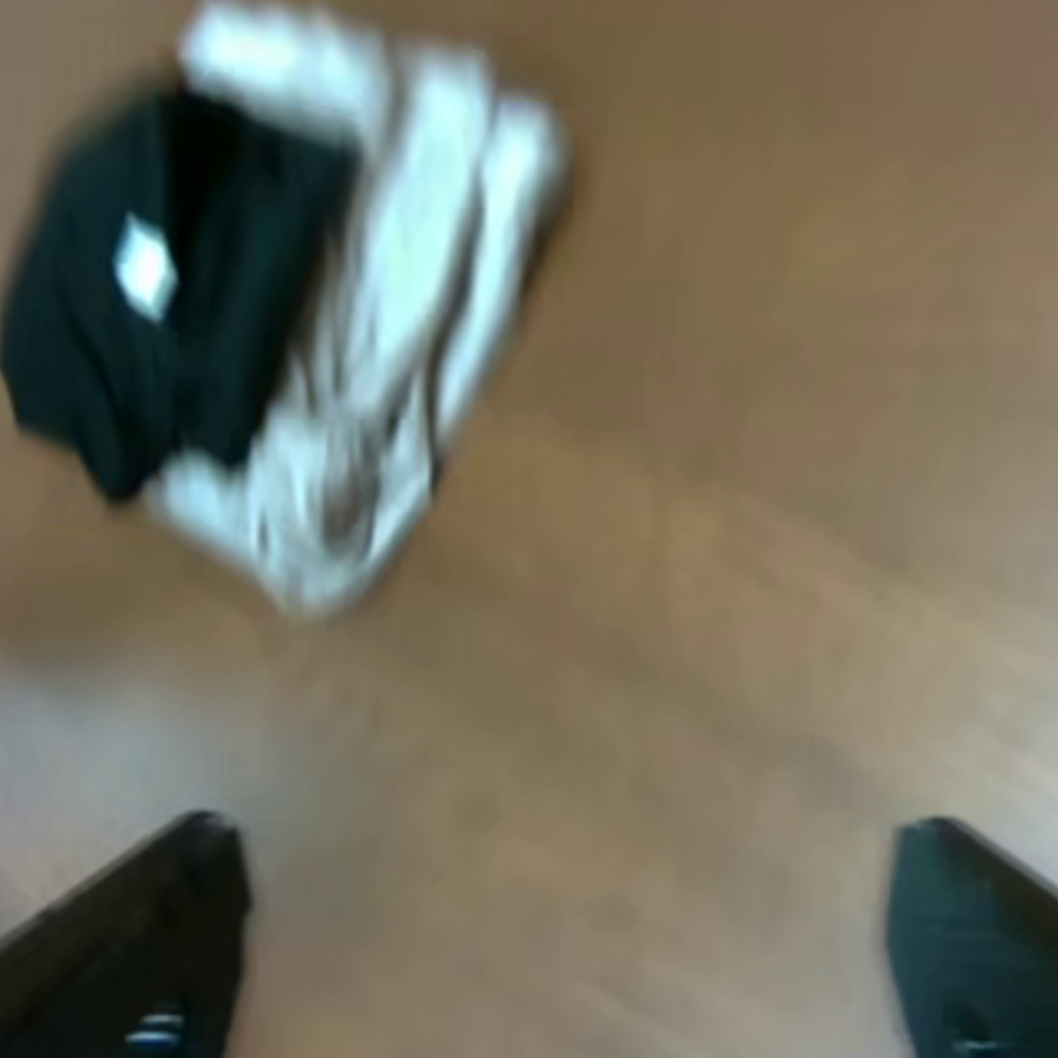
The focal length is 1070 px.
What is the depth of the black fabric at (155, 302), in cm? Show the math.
Real size ~ 20.4 cm
Endpoints: (89, 473), (231, 107)
Size in pixels = sqrt((231 - 89)**2 + (473 - 107)**2) = 393 px
Depth = focal length * real size / size in pixels = 1070 * 20.4 / 393 = 55.5 cm
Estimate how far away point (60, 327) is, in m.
0.563
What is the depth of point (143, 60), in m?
0.895
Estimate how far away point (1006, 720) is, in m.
0.360
